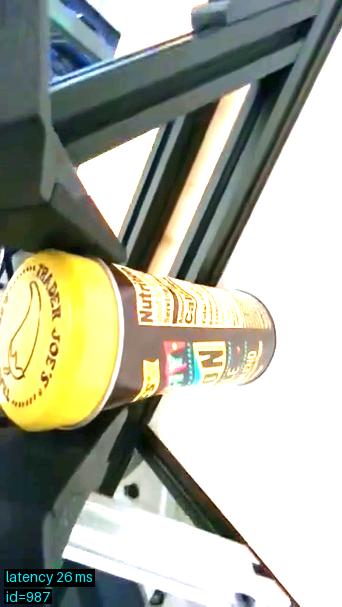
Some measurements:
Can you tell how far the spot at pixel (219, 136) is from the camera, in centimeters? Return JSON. {"result_cm": 17.7}
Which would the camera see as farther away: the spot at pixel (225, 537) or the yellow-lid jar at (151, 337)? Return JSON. {"result": "spot at pixel (225, 537)"}
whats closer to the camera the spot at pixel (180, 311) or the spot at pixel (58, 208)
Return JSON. {"result": "spot at pixel (58, 208)"}
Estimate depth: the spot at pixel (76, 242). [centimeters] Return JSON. {"result_cm": 7.9}
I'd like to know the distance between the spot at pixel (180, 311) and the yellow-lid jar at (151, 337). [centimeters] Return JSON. {"result_cm": 1.6}
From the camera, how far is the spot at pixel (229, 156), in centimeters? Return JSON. {"result_cm": 15.7}
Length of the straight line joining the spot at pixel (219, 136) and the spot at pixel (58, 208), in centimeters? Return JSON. {"result_cm": 14.9}
